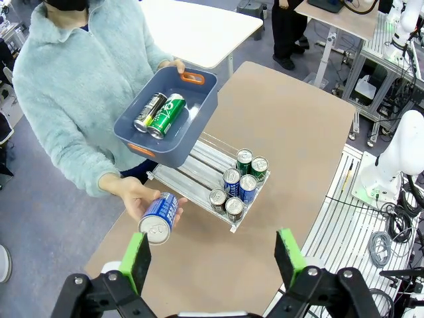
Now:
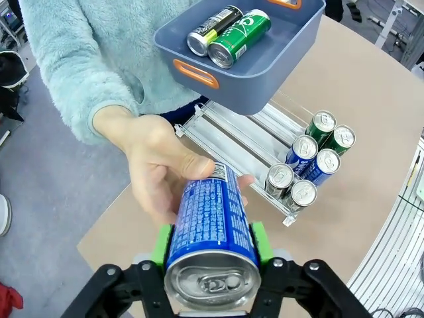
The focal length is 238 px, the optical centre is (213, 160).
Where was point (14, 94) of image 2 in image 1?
[3, 150]
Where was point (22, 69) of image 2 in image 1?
[8, 127]
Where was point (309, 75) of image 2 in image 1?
[242, 119]
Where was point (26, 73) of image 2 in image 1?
[11, 130]
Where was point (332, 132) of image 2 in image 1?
[250, 162]
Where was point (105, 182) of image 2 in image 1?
[95, 226]
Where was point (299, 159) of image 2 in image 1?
[229, 184]
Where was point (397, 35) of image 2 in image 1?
[344, 53]
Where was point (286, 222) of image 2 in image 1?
[232, 229]
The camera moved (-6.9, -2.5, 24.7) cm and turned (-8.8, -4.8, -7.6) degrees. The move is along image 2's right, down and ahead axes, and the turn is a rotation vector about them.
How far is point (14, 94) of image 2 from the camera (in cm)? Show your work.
Same point in image 1: (3, 150)
Lens distortion: too large to triangulate
Estimated depth ≈ 173.8 cm
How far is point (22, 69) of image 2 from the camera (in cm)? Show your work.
Same point in image 1: (8, 127)
Lens distortion: too large to triangulate
Estimated depth ≈ 176.9 cm
